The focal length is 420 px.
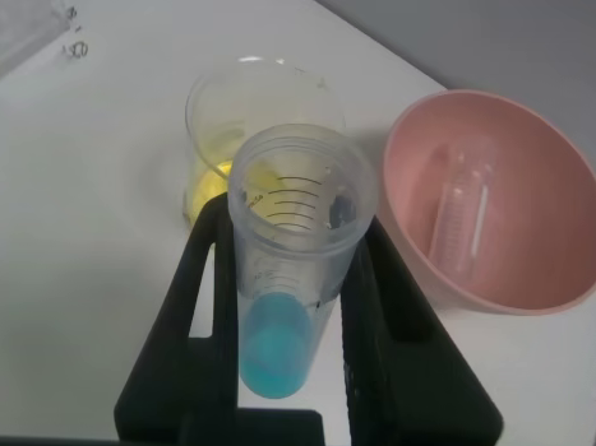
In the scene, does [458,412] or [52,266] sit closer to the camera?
[458,412]

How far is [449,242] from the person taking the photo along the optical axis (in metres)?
0.31

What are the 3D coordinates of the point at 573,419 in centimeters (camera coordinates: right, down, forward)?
(18.6, 13.4, 30.0)

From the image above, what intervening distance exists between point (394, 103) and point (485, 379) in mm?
227

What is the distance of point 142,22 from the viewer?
337 mm

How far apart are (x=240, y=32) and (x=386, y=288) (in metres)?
0.33

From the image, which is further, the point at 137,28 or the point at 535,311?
the point at 137,28

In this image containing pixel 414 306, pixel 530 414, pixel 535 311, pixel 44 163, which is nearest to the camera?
pixel 414 306

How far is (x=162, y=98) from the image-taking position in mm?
313

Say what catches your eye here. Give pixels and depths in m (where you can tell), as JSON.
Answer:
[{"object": "blue tube", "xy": [291, 249]}, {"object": "pink bowl", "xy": [541, 287], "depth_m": 0.274}, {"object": "empty clear tube", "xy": [463, 203]}]

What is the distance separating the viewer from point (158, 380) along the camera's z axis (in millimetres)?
69

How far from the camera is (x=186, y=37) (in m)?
0.34

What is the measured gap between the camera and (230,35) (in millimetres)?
355

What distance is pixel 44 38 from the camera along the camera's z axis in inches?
11.91

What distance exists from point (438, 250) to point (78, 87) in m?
0.29

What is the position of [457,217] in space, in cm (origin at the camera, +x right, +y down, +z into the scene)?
(11.5, -0.4, 31.7)

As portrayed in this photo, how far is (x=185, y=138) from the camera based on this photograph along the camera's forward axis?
0.30m

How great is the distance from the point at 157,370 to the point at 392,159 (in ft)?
0.77
